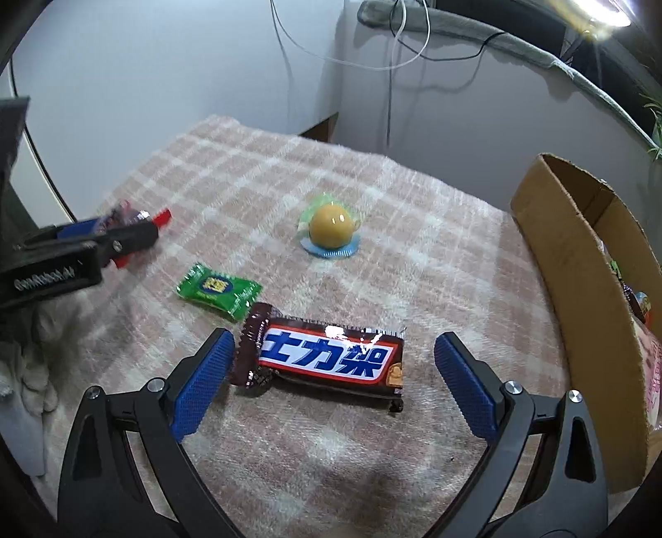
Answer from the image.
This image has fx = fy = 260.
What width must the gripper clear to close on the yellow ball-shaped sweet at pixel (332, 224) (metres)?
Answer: 0.025 metres
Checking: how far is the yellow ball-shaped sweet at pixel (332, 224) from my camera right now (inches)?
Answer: 5.6 inches
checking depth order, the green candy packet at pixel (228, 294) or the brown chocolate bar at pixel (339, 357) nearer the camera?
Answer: the brown chocolate bar
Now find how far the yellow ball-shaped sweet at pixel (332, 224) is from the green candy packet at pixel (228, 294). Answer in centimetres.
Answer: 6.8 centimetres
